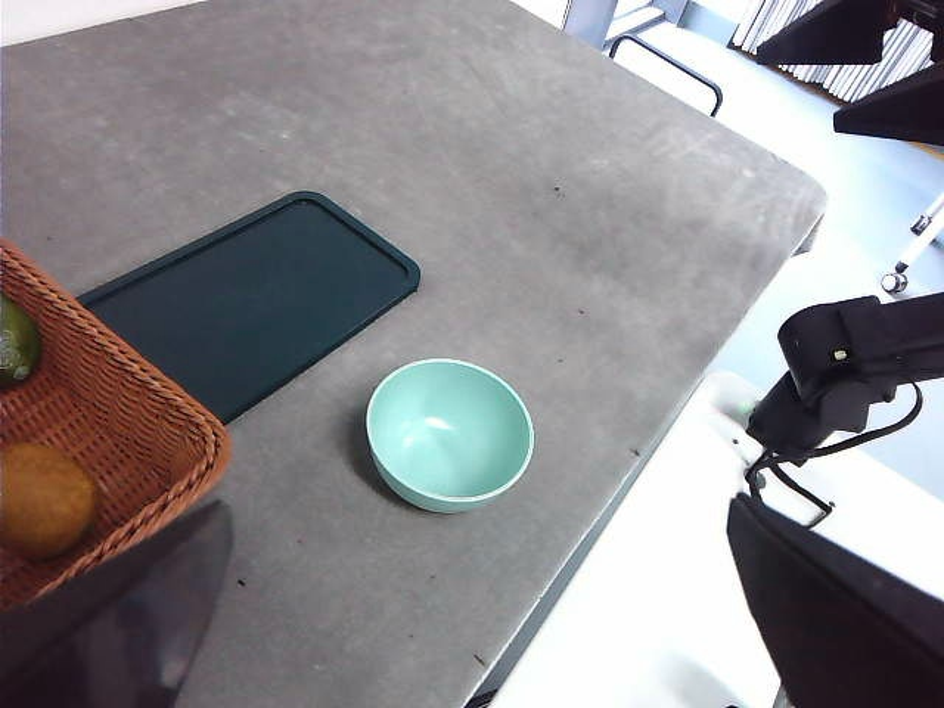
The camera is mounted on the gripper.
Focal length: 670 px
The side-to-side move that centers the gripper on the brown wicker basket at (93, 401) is 26.5cm left.
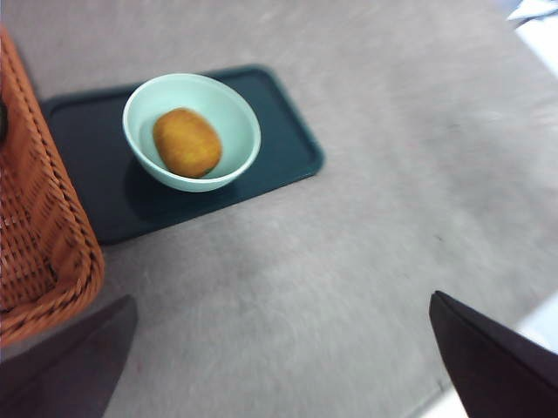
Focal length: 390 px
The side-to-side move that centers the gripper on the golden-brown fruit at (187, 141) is 9.2cm left.
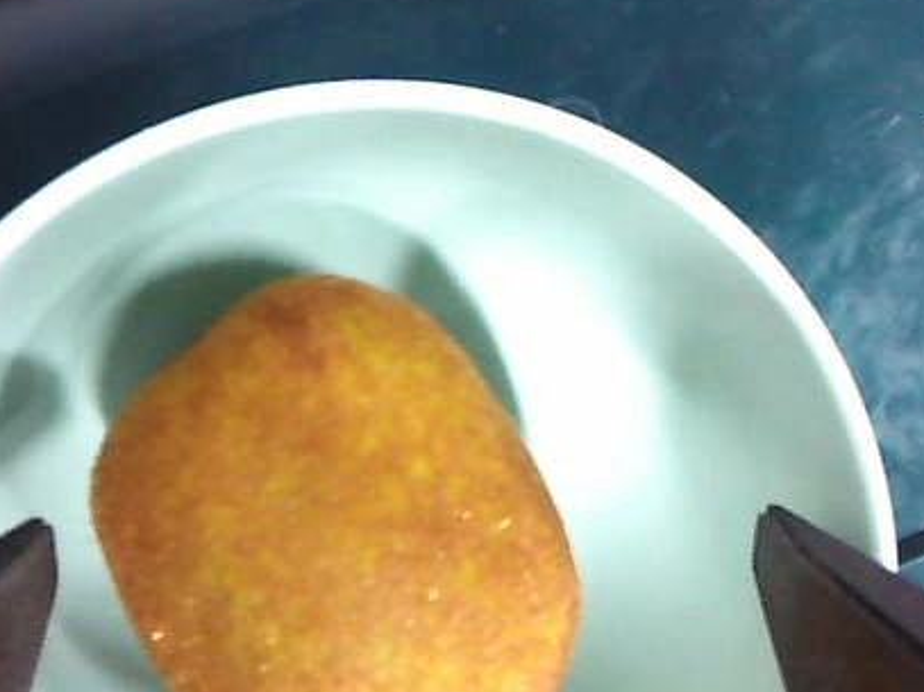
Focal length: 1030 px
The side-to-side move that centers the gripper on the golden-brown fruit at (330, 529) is 1.0cm left.
